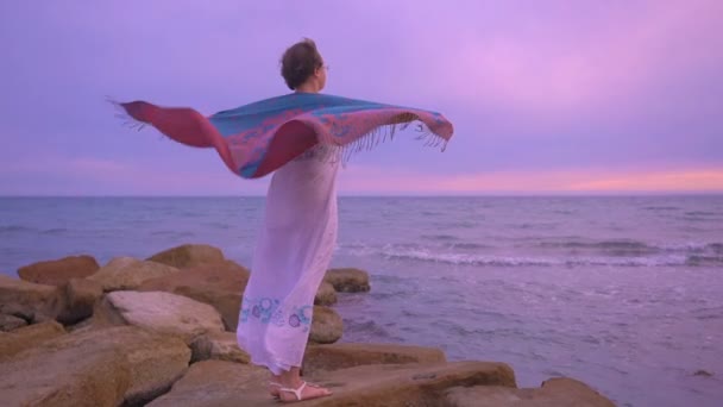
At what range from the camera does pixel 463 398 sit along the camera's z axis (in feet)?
10.6

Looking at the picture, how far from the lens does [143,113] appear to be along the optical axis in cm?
326

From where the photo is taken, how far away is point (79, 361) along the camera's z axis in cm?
380

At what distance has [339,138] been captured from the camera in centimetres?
279

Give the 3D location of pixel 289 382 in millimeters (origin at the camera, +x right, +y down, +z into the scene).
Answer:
(-392, 976, 3258)

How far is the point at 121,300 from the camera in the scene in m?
5.94

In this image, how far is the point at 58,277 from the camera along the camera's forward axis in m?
10.6

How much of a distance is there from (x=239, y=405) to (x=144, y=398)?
1.40 m

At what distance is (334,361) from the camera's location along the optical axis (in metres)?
4.93

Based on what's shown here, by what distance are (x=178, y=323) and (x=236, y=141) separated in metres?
3.29

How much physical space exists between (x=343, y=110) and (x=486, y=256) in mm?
16157

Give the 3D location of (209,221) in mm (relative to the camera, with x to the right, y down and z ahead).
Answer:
(-9285, 1129, 36594)

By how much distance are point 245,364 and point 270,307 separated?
1842 millimetres

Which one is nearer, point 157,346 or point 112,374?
point 112,374

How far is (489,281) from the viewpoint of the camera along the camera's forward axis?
12734mm

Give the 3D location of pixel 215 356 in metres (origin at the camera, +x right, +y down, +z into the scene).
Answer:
(-1.22, 1.28, 5.02)

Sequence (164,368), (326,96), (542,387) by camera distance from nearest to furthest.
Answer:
1. (326,96)
2. (542,387)
3. (164,368)

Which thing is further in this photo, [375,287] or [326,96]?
[375,287]

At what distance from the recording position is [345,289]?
11.5 metres

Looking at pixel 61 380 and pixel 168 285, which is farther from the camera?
pixel 168 285

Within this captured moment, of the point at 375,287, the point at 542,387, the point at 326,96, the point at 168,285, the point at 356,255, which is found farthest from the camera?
the point at 356,255

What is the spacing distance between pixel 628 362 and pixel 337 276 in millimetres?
6308

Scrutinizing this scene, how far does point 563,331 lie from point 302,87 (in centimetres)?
579
